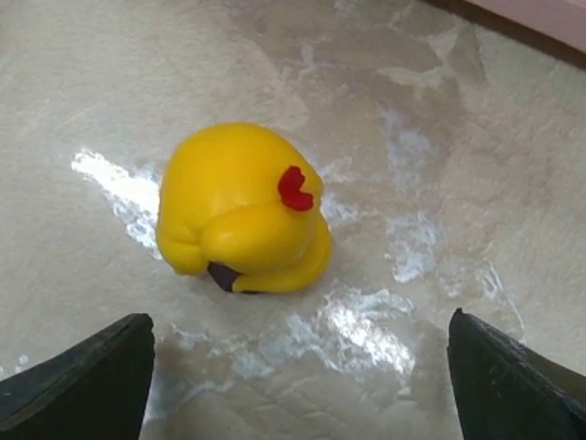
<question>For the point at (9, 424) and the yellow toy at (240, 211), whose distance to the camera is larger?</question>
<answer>the yellow toy at (240, 211)</answer>
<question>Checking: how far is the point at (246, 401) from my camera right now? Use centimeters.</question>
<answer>15.4 centimeters</answer>
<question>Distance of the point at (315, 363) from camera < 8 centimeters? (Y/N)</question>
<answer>N</answer>
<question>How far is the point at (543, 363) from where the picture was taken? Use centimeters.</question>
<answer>10.5 centimeters</answer>
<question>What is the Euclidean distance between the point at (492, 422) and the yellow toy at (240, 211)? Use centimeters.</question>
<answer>6.4 centimeters</answer>
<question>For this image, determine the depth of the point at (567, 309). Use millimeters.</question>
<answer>159 millimeters</answer>
